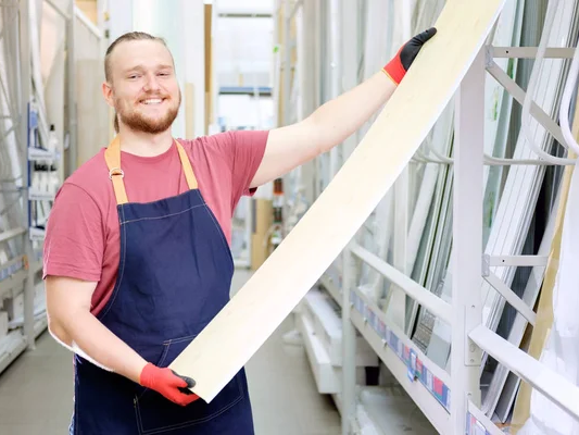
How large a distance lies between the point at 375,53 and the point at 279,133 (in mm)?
1204

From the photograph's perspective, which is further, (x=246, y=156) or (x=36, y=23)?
(x=36, y=23)

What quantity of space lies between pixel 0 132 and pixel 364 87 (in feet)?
12.4

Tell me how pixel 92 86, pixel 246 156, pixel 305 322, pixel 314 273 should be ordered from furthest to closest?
pixel 92 86 → pixel 305 322 → pixel 246 156 → pixel 314 273

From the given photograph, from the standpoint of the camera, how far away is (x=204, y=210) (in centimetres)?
182

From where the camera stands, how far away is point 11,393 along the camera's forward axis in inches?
164

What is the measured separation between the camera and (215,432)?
179cm

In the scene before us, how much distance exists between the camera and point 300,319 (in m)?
5.09

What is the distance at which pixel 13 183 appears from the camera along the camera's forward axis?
5066 millimetres

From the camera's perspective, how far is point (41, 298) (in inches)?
240

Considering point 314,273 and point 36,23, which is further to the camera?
point 36,23

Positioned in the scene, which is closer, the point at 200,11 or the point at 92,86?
the point at 200,11

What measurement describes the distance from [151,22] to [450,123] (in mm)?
1230

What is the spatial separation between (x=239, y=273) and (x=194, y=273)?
666cm

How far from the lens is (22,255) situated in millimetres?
5039

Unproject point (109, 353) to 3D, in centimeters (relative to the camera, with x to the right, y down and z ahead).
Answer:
(-42, 32, 156)

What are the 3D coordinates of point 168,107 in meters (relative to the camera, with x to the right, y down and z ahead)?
(-0.33, -0.30, 1.80)

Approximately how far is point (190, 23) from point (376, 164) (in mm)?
2796

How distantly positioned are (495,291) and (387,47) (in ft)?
4.65

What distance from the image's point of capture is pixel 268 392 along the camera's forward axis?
4.22 m

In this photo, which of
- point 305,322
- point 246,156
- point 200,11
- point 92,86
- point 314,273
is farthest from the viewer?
point 92,86

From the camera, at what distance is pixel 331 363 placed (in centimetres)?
370

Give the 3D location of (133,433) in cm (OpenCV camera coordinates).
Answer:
(-41, 57, 175)
